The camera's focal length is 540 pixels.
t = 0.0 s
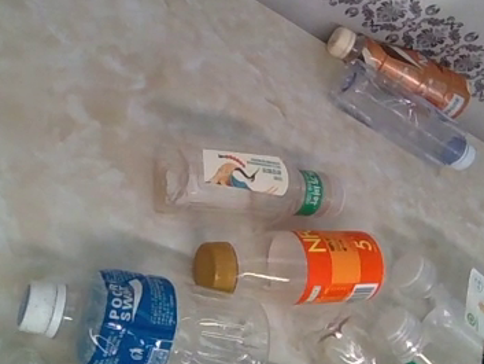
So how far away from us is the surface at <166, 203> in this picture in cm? 43.2
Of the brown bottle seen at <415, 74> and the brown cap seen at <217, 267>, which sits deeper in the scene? brown bottle
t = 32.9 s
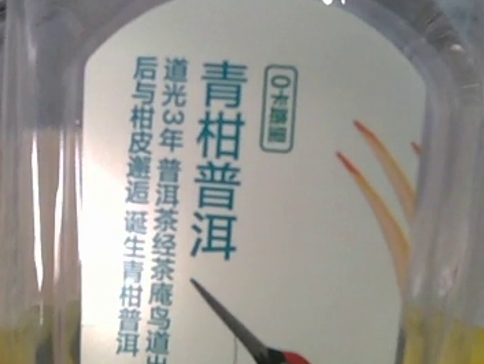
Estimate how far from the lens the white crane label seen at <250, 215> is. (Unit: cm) 6.1
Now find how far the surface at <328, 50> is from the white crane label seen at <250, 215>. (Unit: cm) 2.1
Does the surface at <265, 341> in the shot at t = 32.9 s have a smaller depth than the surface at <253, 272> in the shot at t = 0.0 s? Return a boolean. true
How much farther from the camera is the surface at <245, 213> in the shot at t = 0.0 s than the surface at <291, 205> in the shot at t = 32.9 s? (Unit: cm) 40.3
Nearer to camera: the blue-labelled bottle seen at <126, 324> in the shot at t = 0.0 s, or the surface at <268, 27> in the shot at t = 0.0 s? blue-labelled bottle seen at <126, 324> in the shot at t = 0.0 s
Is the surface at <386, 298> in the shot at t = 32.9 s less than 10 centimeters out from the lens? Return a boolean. true
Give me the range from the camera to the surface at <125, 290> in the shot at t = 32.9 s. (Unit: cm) 6.1
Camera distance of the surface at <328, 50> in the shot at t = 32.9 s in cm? 6.1
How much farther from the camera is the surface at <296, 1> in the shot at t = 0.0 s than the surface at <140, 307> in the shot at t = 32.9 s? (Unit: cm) 51.7
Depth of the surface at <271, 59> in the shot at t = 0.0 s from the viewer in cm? 54.9
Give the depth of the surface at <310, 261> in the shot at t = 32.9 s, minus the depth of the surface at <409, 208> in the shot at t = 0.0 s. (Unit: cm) -52.8
